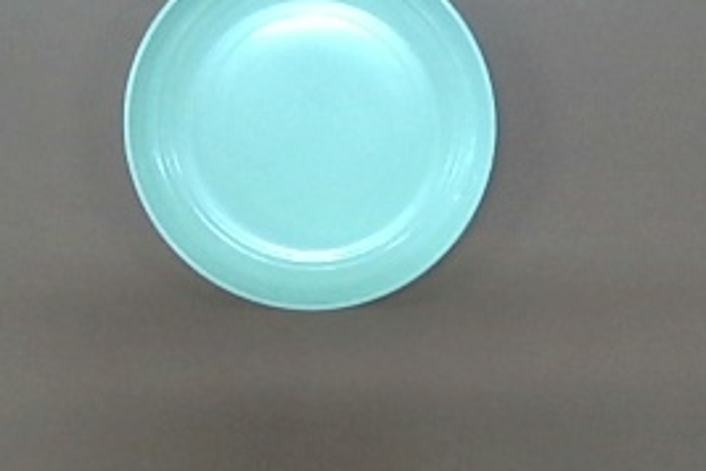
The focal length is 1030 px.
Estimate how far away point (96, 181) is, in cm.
57.3
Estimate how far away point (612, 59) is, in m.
0.561
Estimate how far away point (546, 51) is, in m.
0.561
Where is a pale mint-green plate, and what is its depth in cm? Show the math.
Location: (310, 99)
Edges: (125, 124), (493, 124)
Size in the image = 493 - 125 = 368 px
Real size: about 19.5 cm
Distance = focal length * real size / size in the image = 1030 * 19.5 / 368 = 54.6 cm
